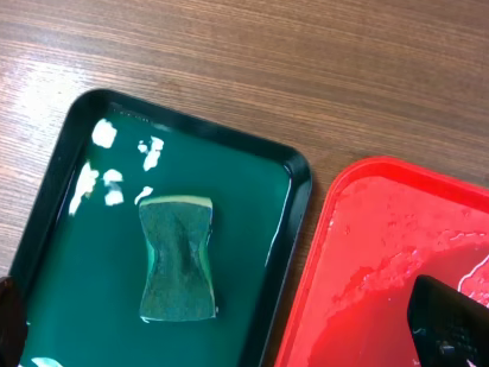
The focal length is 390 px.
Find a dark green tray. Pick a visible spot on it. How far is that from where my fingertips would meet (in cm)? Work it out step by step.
Where the fingertips would meet: pixel (214, 297), depth ≈ 9.5 cm
Dark green tray: pixel (78, 267), depth ≈ 30.4 cm
Forward = object depth − fingertip depth = 30.4 − 9.5 = 20.9 cm
Right of the fingertips ≈ -10.9 cm
Down from the fingertips ≈ 5.1 cm
Straight-line distance = √(forward² + right² + down²) = √(20.9² + (-10.9)² + 5.1²) = 24.1 cm
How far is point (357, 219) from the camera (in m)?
0.32
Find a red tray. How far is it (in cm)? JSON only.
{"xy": [411, 223], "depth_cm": 31.7}
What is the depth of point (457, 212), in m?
0.32
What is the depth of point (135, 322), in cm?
29.9
